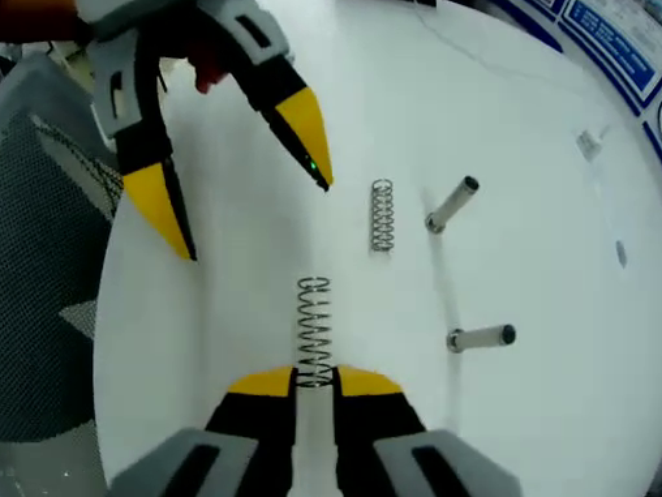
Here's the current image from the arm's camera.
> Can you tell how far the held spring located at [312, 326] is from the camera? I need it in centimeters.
16.6
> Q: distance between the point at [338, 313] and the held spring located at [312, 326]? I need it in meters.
0.019
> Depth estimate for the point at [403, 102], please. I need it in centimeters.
25.0
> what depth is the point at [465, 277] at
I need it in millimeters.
190
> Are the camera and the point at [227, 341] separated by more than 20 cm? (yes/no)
no
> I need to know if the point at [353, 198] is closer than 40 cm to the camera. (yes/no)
yes
